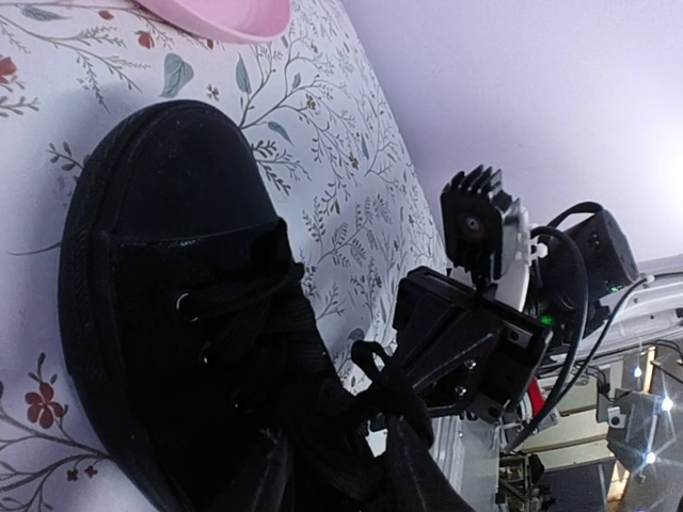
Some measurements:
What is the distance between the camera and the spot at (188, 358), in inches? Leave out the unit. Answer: 3.5
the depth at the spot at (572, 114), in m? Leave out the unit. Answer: 0.502
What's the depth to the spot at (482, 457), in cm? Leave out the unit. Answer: 58.5
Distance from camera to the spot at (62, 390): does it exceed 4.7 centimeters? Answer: Yes.
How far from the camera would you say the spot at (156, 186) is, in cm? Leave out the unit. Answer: 9.1
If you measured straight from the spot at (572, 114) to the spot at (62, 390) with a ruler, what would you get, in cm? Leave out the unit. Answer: 69.5
